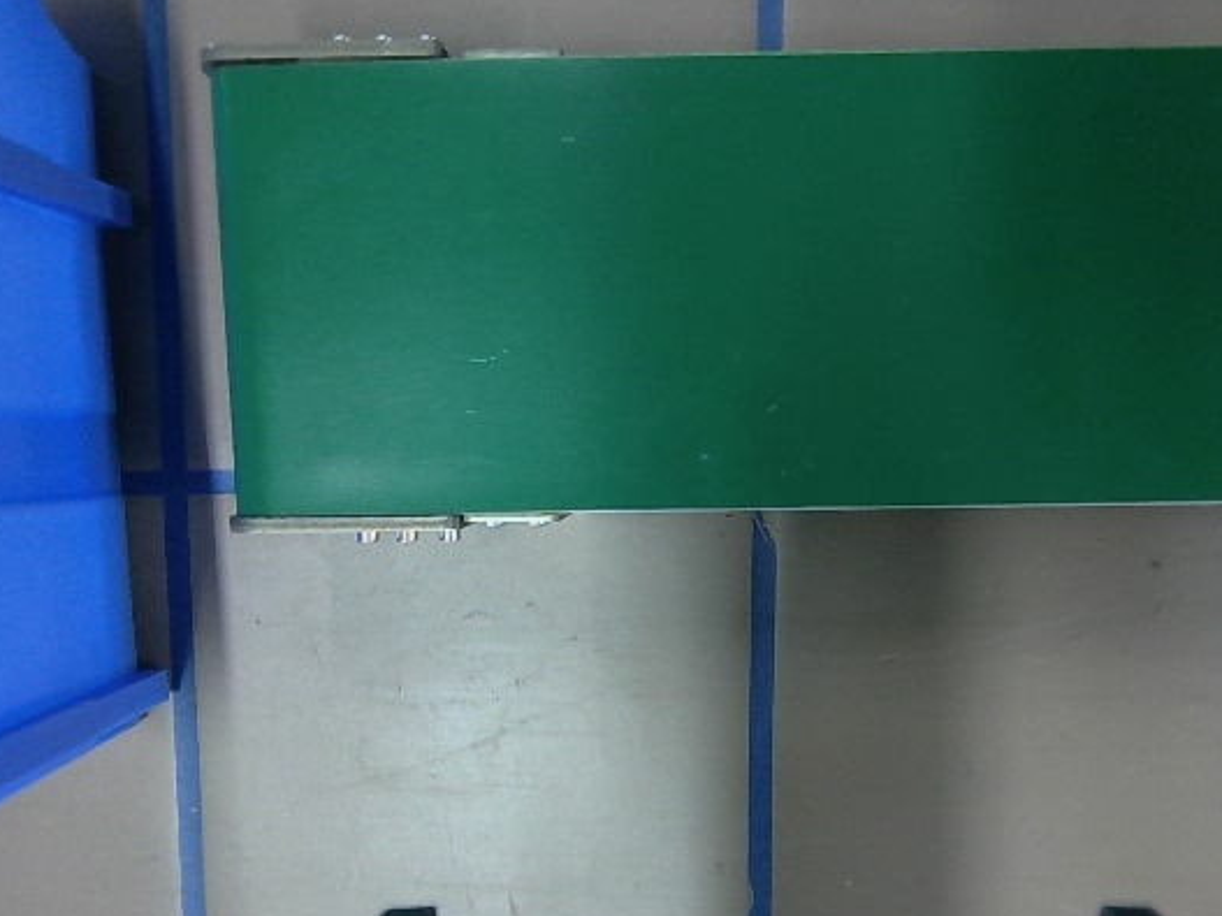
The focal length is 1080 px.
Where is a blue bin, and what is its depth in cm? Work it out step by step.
Position in the image: (47, 682)
Endpoints: (56, 31), (56, 766)
Size in pixels = 766 − 31 = 735 px
Actual size ≈ 26.3 cm
Distance = focal length × actual size ÷ size in pixels = 1080 × 26.3 ÷ 735 = 38.6 cm
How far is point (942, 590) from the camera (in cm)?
44.4
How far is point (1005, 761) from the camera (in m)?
0.452
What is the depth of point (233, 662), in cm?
44.7
